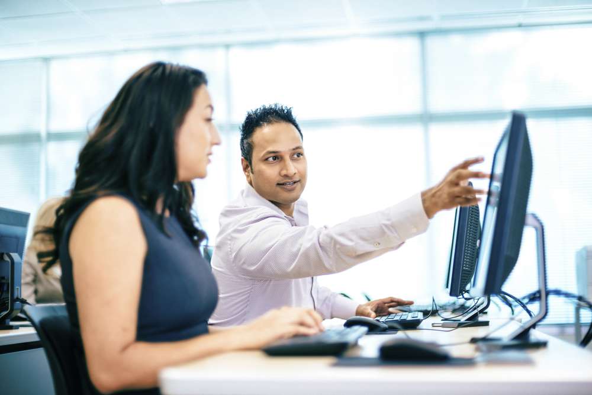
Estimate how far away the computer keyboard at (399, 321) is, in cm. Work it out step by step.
Edges: (375, 320), (423, 318)
Physical size: about 14.1 cm
Apparent size = sqrt((423 - 375)^2 + (320 - 318)^2) = 48 px
Focal length: about 550 px
Depth = focal length * physical size / apparent size = 550 * 14.1 / 48 = 161.6 cm
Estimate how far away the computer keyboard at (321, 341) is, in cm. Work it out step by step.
Edges: (262, 349), (367, 331)
Physical size: about 18.4 cm
Apparent size = sqrt((367 - 262)^2 + (349 - 331)^2) = 107 px
Depth = focal length * physical size / apparent size = 550 * 18.4 / 107 = 94.6 cm
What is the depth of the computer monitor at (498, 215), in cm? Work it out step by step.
Edges: (521, 112), (489, 295)
Physical size: about 35.3 cm
Apparent size = sqrt((521 - 489)^2 + (295 - 112)^2) = 186 px
Depth = focal length * physical size / apparent size = 550 * 35.3 / 186 = 104.4 cm
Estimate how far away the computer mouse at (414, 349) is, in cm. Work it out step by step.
Edges: (378, 354), (450, 354)
Physical size: about 11.1 cm
Apparent size = 450 - 378 = 72 px
Depth = focal length * physical size / apparent size = 550 * 11.1 / 72 = 84.8 cm
